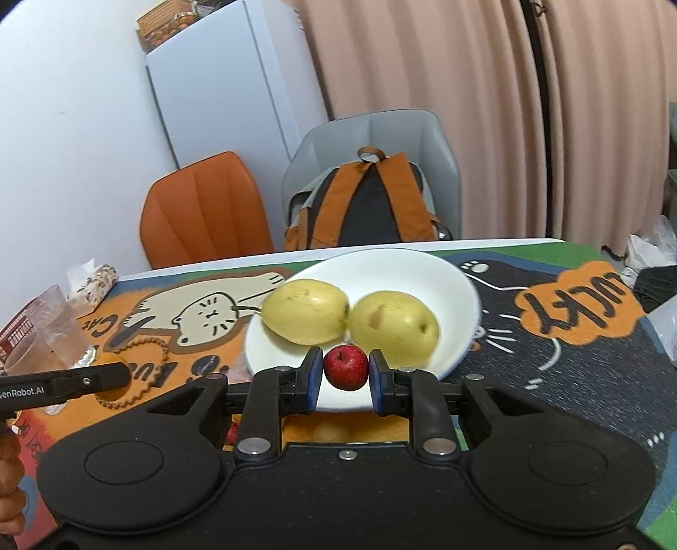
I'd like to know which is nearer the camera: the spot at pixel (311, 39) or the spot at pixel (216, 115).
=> the spot at pixel (216, 115)
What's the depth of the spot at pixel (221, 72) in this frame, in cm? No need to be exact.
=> 85 cm
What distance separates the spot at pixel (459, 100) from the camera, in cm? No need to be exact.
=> 115 cm
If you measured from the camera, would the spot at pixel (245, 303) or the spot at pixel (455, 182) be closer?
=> the spot at pixel (245, 303)
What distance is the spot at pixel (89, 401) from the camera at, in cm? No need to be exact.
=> 28 cm
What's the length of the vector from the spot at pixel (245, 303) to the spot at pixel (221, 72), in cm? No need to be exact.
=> 92 cm
